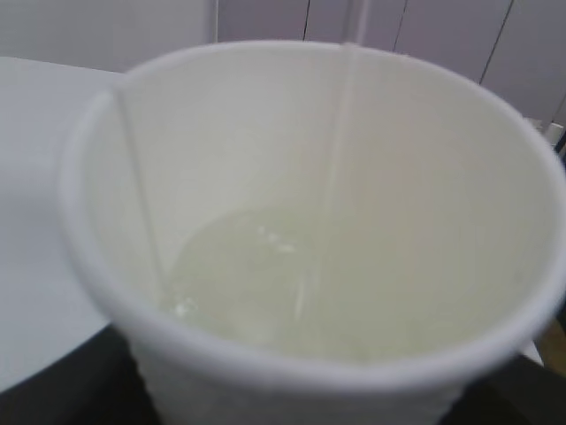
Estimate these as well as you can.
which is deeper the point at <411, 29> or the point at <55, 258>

the point at <411, 29>

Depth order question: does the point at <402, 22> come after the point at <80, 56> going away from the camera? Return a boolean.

true

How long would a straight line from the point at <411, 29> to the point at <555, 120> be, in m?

0.56 m

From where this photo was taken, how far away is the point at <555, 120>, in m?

1.44 m

